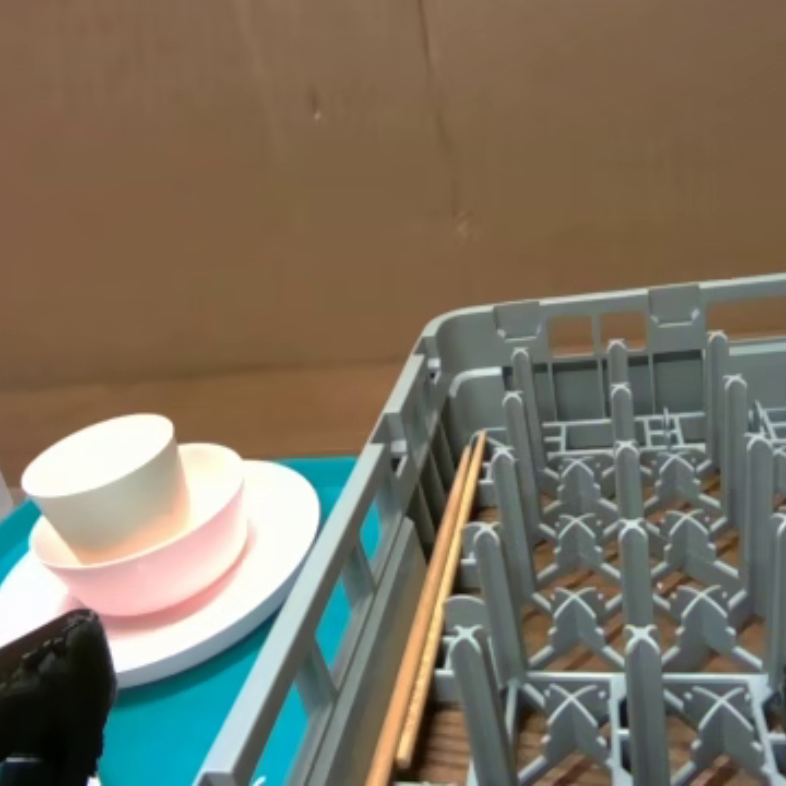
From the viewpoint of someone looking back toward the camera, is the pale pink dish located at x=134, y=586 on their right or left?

right

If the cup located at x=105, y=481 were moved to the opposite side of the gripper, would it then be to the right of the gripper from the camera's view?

yes

